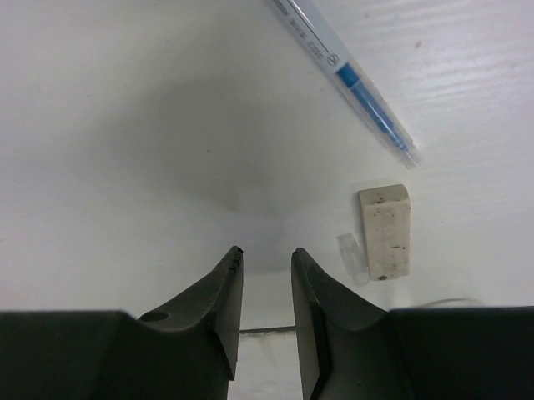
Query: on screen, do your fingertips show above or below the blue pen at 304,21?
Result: below
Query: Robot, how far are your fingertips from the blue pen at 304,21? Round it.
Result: 0.09 m
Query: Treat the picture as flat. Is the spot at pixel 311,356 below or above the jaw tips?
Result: below
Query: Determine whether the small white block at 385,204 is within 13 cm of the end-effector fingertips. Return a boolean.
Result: true
